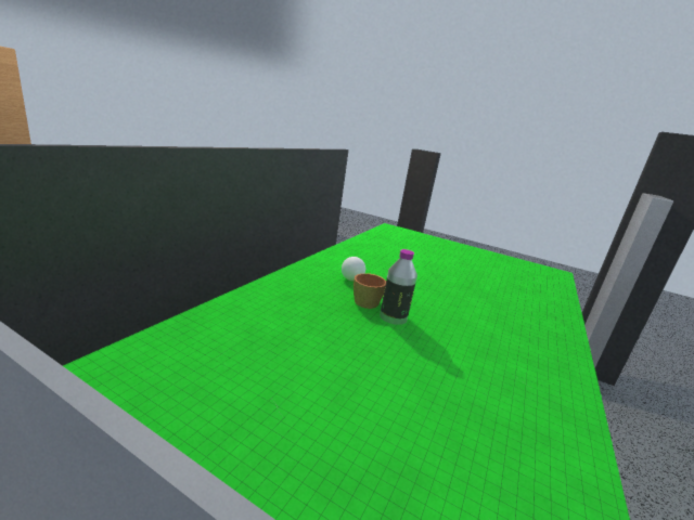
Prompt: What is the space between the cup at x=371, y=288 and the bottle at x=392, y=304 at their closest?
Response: roughly 1.1cm

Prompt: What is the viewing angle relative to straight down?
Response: roughly 69°

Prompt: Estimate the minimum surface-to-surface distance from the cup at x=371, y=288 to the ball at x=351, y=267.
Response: roughly 5.8cm

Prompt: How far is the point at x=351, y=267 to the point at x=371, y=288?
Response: roughly 14.2cm

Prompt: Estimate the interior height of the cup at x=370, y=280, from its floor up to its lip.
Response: roughly 5.8cm

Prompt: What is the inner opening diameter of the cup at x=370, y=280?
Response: roughly 7.0cm

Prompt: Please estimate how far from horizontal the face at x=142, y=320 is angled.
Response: roughly 90°

